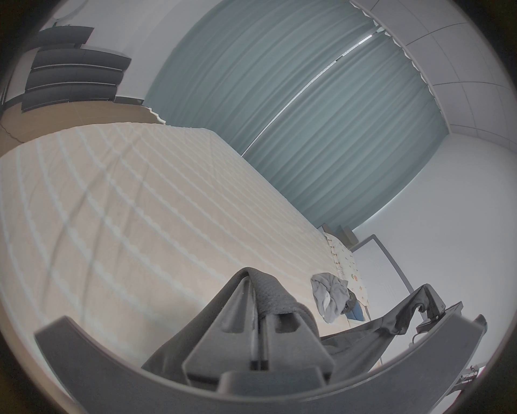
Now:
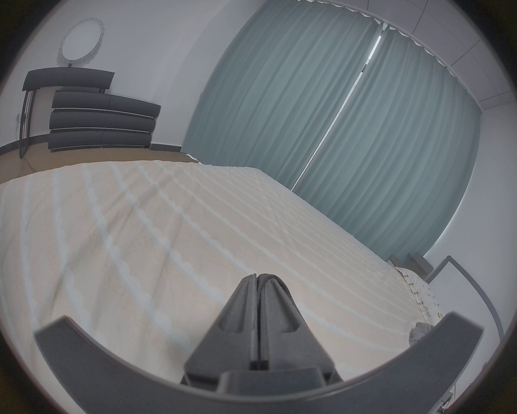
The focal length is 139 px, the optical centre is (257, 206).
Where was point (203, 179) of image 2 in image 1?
[163, 138]
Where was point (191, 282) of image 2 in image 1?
[154, 196]
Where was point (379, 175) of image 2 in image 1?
[322, 154]
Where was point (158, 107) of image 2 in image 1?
[129, 60]
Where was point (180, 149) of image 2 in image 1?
[142, 102]
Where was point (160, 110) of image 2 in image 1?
[130, 64]
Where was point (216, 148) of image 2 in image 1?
[179, 106]
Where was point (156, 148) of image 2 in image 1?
[120, 101]
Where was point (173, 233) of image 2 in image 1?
[144, 172]
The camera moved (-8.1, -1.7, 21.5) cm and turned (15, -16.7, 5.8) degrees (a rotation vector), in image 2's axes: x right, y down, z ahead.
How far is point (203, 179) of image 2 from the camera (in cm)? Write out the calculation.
Match in image 1: (163, 138)
Lens distortion: too large to triangulate
Estimated depth ≈ 46.3 cm
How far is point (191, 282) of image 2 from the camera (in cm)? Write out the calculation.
Match in image 1: (154, 196)
Lens distortion: too large to triangulate
Estimated depth ≈ 16.8 cm
